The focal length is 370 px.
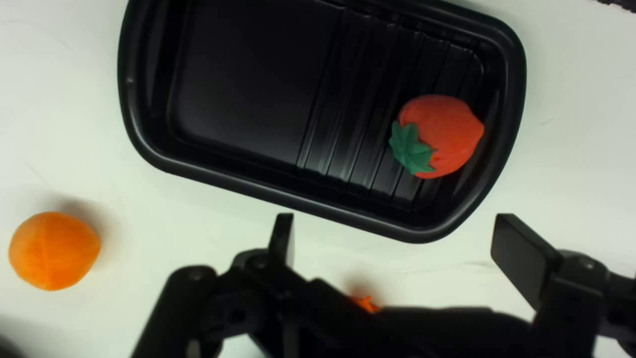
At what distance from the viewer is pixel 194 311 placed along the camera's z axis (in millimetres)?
94

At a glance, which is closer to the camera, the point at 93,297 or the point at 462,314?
the point at 462,314

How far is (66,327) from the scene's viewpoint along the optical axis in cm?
31.9

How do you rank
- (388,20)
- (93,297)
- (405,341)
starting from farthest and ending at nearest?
(93,297) > (388,20) > (405,341)

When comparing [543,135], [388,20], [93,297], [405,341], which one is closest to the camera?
[405,341]

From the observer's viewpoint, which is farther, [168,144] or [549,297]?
[168,144]

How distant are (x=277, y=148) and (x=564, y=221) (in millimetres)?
223

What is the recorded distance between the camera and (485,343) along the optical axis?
0.085 meters

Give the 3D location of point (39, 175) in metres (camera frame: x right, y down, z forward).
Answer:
(-0.214, -0.003, 0.284)

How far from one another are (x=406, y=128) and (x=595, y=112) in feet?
0.486

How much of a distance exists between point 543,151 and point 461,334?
225 millimetres

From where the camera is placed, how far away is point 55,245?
260 millimetres

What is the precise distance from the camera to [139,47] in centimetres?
23.0

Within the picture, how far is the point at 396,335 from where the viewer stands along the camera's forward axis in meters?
0.077

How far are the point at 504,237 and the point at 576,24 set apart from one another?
0.184m

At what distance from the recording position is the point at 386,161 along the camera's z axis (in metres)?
0.268

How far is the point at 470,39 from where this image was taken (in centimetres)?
23.0

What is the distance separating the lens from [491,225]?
280 millimetres

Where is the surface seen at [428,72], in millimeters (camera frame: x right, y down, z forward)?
(75, -73, 251)

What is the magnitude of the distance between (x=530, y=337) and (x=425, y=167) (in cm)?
15.0

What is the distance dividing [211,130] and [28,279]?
0.546 ft

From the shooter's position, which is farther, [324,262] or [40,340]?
[40,340]

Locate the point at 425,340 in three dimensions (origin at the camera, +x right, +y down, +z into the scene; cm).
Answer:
(2.4, 3.6, 8.3)
